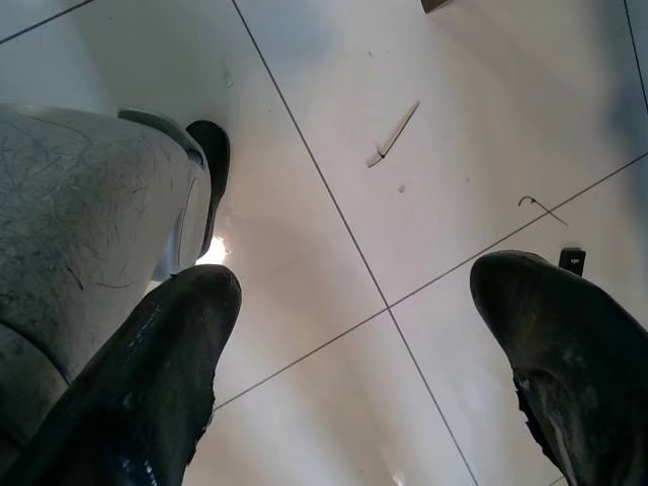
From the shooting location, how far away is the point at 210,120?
1.835 feet

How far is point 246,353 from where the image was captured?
0.66 metres

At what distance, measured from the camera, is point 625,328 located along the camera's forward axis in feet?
0.21

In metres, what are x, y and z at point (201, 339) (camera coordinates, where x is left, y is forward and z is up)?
(0.023, 0.077, -0.019)

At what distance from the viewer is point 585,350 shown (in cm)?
6.4

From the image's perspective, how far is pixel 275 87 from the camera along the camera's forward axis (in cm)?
56.9

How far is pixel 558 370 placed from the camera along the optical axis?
0.07 meters

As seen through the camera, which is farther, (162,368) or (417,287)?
(417,287)

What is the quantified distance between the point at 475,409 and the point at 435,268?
0.31 m

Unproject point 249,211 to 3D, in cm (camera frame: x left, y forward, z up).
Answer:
(10.9, 60.0, 4.0)

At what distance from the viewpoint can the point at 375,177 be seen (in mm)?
630

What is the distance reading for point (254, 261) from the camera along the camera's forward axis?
623mm

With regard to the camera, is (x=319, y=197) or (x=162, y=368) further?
(x=319, y=197)

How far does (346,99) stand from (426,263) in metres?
0.29

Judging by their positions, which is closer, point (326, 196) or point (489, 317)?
point (489, 317)

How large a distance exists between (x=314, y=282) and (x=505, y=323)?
1.865 feet

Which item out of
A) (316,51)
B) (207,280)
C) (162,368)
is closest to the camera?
(162,368)

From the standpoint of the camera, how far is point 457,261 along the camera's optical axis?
2.244 feet

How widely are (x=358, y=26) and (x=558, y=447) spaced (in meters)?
0.60

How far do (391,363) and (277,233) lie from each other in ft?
1.03

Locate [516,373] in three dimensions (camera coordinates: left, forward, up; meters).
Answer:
(-0.040, 0.085, -0.028)

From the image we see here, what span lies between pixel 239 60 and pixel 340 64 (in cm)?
14.1

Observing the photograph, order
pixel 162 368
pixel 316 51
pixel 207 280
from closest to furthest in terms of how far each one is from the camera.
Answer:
1. pixel 162 368
2. pixel 207 280
3. pixel 316 51
